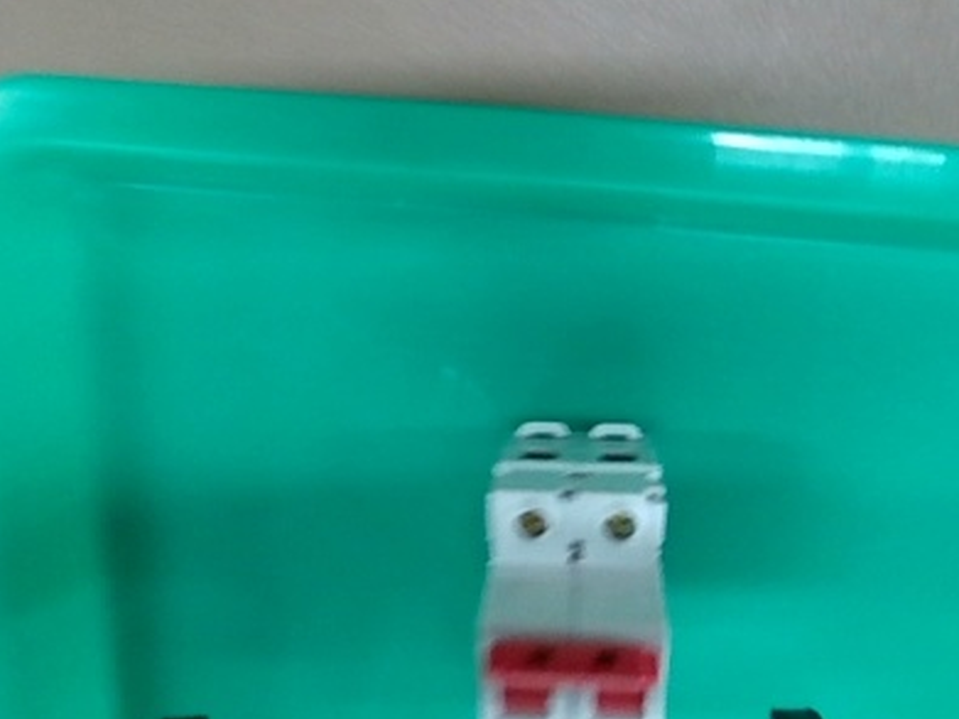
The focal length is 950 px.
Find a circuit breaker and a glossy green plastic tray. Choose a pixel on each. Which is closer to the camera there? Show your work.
Circuit breaker: at (572, 629), depth ≈ 17.5 cm
Glossy green plastic tray: at (60, 408), depth ≈ 23.0 cm
Comparison: 17.5 < 23.0
Closer to the camera: circuit breaker
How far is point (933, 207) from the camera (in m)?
0.18
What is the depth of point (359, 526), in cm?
24.0
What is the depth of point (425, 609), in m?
0.25
